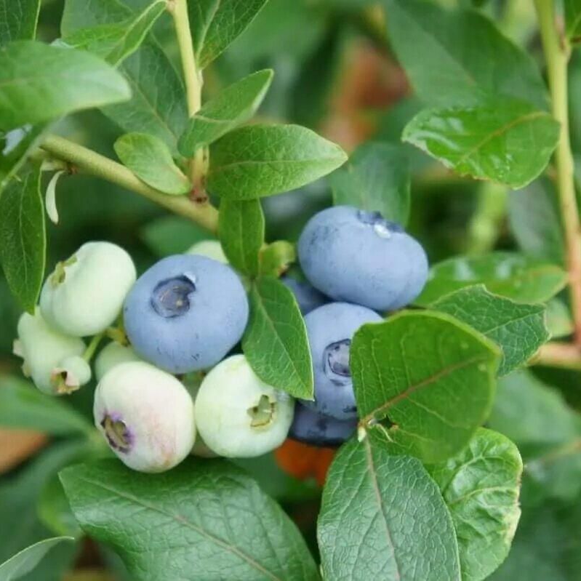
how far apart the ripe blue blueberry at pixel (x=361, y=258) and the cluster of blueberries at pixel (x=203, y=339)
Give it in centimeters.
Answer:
2.2cm
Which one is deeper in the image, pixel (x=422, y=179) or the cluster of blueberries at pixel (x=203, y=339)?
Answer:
pixel (x=422, y=179)
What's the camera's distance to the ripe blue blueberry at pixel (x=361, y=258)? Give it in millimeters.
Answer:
185mm
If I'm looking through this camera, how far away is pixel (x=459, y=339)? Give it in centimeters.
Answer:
16.5cm
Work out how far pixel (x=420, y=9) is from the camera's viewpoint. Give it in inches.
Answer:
8.8in
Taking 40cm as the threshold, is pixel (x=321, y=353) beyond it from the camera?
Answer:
nope
